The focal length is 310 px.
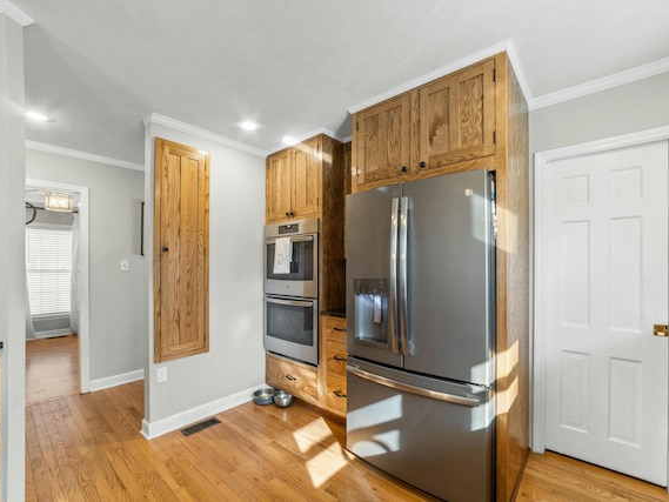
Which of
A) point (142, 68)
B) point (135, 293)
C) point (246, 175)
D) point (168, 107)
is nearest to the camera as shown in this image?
point (142, 68)

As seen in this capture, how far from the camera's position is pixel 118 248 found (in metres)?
3.69

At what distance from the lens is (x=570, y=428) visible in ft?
6.60

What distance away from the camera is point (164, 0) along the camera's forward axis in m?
1.42

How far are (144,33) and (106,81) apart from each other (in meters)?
0.67

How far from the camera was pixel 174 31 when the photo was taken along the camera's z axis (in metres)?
1.61

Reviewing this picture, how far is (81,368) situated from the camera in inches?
133

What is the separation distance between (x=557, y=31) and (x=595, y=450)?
2.47 meters

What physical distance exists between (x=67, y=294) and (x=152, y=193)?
17.5 ft

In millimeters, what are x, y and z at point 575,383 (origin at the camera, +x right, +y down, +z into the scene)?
(1602, 880, 1996)

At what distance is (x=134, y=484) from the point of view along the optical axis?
1.93 metres

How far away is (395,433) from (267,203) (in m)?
2.40

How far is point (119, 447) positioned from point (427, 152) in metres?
2.93

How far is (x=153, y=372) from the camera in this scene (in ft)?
8.24

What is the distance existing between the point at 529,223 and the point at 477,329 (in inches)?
41.8

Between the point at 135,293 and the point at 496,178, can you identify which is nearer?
the point at 496,178

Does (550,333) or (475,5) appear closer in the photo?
(475,5)

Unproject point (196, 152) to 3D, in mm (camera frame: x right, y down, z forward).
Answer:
(-1189, -862, 2809)

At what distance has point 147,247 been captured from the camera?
8.39 ft

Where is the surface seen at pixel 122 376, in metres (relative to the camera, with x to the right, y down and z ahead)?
(-2.35, 1.41, 3.64)

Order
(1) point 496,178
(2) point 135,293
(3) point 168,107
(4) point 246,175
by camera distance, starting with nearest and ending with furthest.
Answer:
(1) point 496,178 < (3) point 168,107 < (4) point 246,175 < (2) point 135,293

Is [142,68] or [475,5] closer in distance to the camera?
[475,5]

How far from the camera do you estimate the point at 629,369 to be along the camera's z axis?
1825 mm
